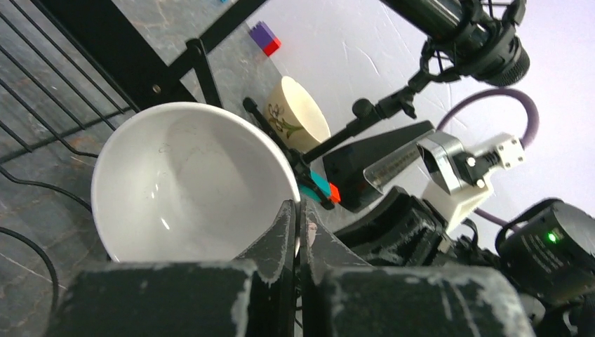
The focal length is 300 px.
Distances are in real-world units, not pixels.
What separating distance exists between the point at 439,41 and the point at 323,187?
0.809ft

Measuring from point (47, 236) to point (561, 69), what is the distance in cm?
72.5

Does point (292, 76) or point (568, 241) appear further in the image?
point (292, 76)

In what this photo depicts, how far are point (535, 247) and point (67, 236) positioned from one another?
31.1 cm

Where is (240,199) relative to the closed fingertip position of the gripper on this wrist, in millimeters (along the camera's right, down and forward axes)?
(-36, 0, 37)

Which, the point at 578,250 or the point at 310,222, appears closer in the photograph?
the point at 310,222

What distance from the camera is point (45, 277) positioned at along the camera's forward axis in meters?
0.159

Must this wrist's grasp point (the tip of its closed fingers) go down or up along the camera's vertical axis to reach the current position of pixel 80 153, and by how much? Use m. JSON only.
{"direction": "up", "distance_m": 0.029}

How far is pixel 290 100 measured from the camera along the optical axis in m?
0.409

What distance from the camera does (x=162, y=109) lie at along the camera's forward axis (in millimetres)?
147

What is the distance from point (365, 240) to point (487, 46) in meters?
0.204

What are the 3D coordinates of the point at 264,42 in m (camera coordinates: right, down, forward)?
(-0.075, -0.255, 0.608)

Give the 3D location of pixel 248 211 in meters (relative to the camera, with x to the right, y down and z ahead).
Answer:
(-0.033, 0.026, 0.187)

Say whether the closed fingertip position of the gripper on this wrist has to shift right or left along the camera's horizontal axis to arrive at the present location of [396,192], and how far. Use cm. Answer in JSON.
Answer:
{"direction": "right", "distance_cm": 8.6}

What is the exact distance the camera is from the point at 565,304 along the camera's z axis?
24.5 cm

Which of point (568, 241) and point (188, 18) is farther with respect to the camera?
point (188, 18)

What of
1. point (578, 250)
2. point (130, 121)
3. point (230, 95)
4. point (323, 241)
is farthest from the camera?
point (230, 95)

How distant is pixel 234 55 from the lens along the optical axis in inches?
19.41

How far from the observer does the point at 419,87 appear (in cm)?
31.6

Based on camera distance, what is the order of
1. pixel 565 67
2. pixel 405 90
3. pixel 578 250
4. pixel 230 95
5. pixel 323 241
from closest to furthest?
pixel 323 241 < pixel 578 250 < pixel 405 90 < pixel 230 95 < pixel 565 67

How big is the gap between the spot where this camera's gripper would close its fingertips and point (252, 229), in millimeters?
51

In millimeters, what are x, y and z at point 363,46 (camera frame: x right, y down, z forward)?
(122, -245, 605)

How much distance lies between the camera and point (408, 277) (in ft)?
0.108

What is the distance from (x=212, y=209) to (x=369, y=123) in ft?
0.714

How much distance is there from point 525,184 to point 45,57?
0.740 metres

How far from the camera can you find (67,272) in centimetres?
16.8

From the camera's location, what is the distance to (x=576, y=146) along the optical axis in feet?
1.805
